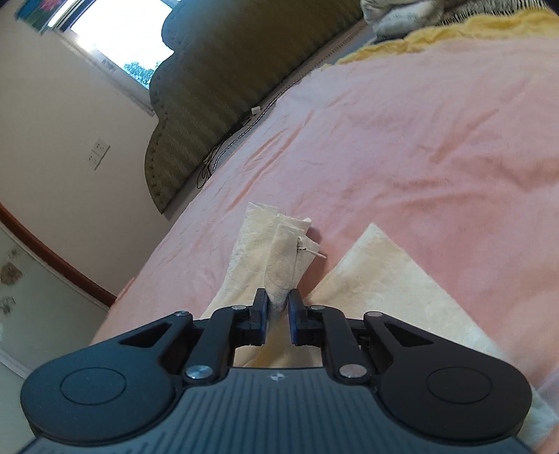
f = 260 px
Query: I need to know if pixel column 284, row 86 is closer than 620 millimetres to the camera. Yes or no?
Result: No
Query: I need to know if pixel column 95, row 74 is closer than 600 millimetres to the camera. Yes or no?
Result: No
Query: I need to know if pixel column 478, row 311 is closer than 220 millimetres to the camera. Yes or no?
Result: Yes
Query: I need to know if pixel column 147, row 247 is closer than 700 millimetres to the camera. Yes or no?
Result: No
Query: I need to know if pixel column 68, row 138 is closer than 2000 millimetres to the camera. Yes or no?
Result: Yes
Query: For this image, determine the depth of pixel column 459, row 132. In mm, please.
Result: 157 millimetres
